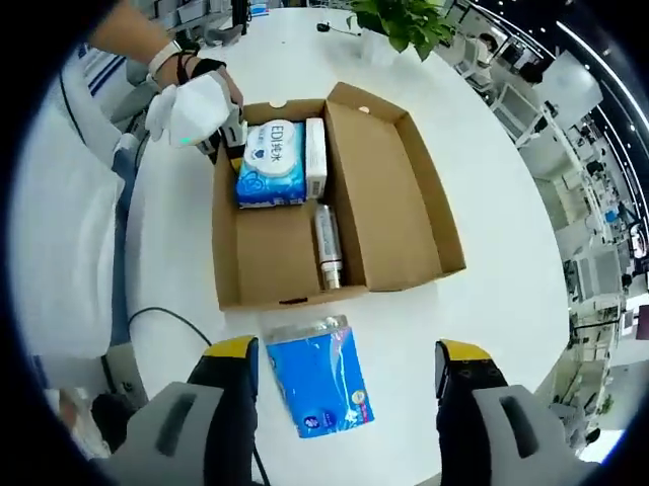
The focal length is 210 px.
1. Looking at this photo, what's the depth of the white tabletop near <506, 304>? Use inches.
~13.8 in
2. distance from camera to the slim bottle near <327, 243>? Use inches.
~11.0 in
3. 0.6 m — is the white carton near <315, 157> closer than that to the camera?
yes
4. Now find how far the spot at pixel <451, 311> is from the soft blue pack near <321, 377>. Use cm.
~24.9 cm
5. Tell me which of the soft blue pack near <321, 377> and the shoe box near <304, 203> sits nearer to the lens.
the soft blue pack
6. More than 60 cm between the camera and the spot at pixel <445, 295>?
no
